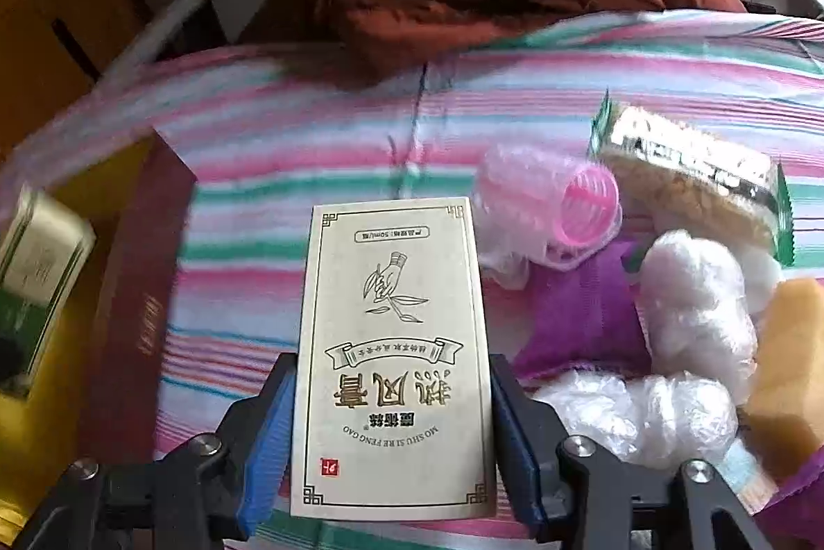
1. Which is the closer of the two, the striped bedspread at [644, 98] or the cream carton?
cream carton
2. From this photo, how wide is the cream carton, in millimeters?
50
